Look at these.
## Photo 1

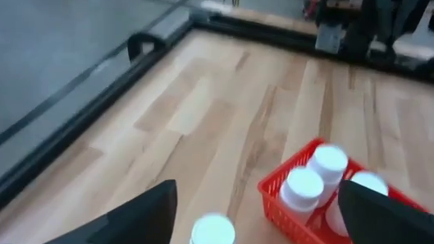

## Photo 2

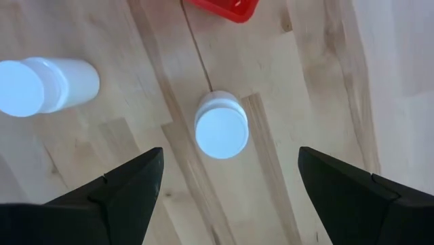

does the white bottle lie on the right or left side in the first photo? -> right
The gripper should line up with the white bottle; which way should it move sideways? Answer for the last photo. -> left
